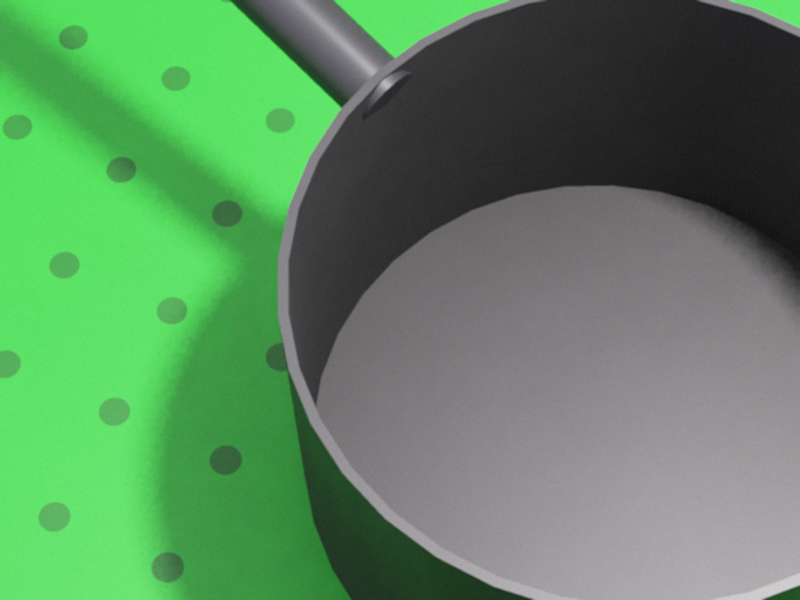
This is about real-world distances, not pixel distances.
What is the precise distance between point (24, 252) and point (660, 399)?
218 millimetres

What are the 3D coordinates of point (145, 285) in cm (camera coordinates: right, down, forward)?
(-8.5, -0.5, 82.5)

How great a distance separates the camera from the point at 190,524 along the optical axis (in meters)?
0.786

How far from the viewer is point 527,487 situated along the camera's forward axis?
0.787 meters

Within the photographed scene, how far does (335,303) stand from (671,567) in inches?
5.34

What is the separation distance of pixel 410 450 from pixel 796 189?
0.150 m

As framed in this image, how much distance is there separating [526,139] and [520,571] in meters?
0.141

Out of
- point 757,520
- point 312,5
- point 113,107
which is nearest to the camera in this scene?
point 312,5

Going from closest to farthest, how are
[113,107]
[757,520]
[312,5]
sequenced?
[312,5]
[757,520]
[113,107]

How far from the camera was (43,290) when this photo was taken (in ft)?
2.705

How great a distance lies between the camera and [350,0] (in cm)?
87.7

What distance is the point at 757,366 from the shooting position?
2.645 ft

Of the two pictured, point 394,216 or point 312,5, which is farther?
point 394,216

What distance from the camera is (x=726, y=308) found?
816mm

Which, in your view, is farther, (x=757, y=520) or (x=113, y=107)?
(x=113, y=107)

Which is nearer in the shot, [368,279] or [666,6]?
[666,6]

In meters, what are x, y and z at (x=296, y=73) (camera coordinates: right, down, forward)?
(-0.036, -0.079, 0.863)

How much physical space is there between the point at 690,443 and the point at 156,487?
0.172 meters

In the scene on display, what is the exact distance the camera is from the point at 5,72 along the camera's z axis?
86.3 cm

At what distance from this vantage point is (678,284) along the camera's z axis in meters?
0.820

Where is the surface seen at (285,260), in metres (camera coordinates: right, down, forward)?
(-0.032, -0.011, 0.699)

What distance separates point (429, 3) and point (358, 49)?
151mm

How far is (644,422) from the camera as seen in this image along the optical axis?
31.38 inches
